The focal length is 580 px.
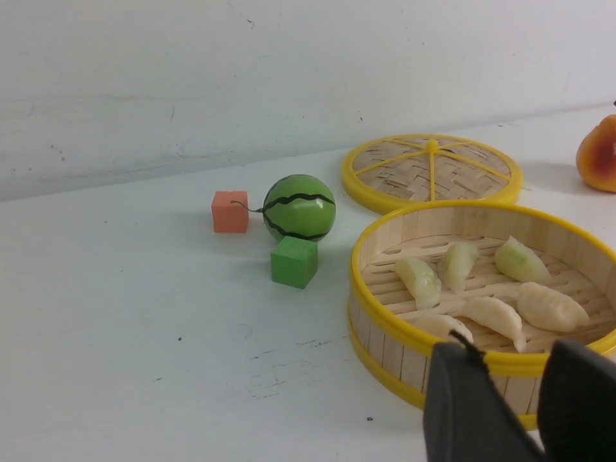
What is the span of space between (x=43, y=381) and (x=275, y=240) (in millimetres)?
273

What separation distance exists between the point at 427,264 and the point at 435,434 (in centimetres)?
41.1

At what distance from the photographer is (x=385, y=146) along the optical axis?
76.7cm

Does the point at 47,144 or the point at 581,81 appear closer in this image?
the point at 47,144

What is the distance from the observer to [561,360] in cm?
11.1

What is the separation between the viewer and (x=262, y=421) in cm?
41.8

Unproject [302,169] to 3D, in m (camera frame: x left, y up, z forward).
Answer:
(0.008, 0.083, 0.787)

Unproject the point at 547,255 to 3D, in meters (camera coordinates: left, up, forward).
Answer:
(-0.216, -0.022, 0.536)

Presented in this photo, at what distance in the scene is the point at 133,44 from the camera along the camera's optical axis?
68.8 centimetres

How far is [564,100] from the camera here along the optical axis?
37.19 inches

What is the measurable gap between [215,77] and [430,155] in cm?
28.9

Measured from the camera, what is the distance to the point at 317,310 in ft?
1.73

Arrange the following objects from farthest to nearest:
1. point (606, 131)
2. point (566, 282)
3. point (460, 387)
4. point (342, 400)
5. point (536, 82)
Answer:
point (536, 82) → point (606, 131) → point (566, 282) → point (342, 400) → point (460, 387)

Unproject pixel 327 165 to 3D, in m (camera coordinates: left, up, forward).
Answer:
(-0.027, 0.089, 0.798)

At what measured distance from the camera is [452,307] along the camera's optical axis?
47.9cm

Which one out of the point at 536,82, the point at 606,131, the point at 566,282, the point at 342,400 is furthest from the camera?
the point at 536,82

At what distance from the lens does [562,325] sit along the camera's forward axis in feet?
1.50

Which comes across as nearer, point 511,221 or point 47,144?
point 511,221

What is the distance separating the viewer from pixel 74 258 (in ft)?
1.98

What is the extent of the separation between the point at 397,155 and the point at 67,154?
0.42 meters

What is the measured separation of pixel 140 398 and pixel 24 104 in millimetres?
427

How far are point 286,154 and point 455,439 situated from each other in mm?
768

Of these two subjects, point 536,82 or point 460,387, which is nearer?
point 460,387
